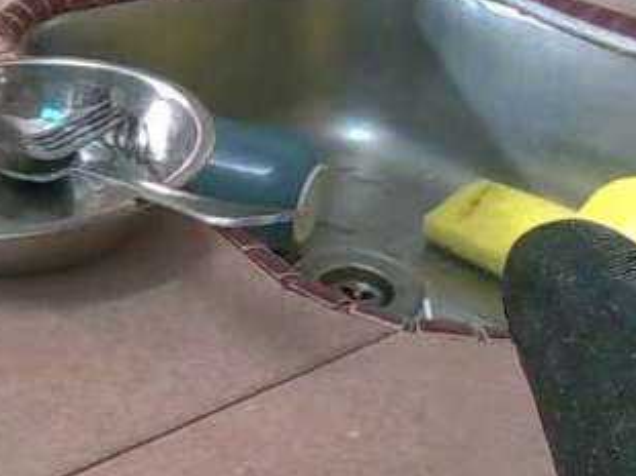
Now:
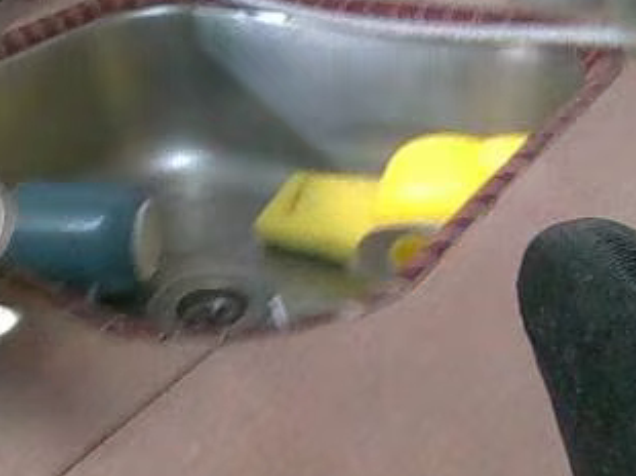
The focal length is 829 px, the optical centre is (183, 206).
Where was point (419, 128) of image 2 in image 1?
[635, 166]
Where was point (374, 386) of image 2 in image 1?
hidden
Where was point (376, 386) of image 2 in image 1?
hidden
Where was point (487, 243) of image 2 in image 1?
out of view
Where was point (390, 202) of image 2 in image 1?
hidden
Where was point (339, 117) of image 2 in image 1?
[546, 132]
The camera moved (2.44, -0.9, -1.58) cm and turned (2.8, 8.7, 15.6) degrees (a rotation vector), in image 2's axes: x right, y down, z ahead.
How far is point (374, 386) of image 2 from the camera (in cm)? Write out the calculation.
Match in image 1: hidden, so can't triangulate
Depth ≈ 24.0 cm
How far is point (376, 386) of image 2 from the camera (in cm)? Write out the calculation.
Match in image 1: hidden, so can't triangulate
Depth ≈ 24.0 cm
